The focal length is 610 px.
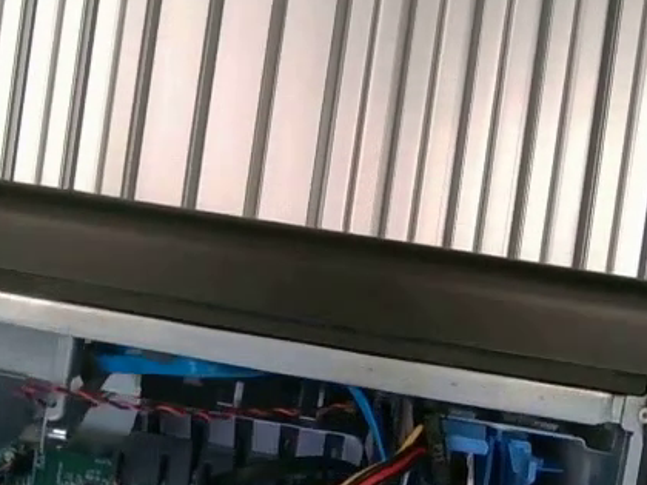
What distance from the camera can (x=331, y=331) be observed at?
0.647ft

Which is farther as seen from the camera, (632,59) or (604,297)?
(632,59)

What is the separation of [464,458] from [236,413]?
0.334ft

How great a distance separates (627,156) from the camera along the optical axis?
1.211ft

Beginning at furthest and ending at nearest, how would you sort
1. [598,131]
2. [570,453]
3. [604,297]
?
[598,131], [570,453], [604,297]

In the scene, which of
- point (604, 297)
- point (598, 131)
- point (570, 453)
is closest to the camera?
point (604, 297)

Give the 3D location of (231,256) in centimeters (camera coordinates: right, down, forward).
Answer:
(-3.0, 0.5, 20.1)

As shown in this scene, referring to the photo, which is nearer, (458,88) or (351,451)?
(351,451)

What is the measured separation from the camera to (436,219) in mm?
375

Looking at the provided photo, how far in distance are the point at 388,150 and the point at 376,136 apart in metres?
0.01

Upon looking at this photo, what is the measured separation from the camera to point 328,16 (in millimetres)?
383

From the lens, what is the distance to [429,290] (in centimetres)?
19.6

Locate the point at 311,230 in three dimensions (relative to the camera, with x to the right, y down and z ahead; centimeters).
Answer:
(-0.4, -0.4, 20.9)

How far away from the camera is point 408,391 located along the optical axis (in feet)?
0.64

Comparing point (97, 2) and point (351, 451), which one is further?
point (97, 2)

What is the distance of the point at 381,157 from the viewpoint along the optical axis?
37.8cm

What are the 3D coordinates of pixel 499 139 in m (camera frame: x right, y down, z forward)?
(0.108, -0.063, 0.374)

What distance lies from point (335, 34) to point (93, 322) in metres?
0.25

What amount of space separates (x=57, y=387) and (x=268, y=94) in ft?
0.77

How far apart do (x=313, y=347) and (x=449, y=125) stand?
0.731ft

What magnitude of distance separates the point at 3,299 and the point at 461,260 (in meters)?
0.16

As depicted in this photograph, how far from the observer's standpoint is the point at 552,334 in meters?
0.19

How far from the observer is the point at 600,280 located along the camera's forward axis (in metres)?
0.20
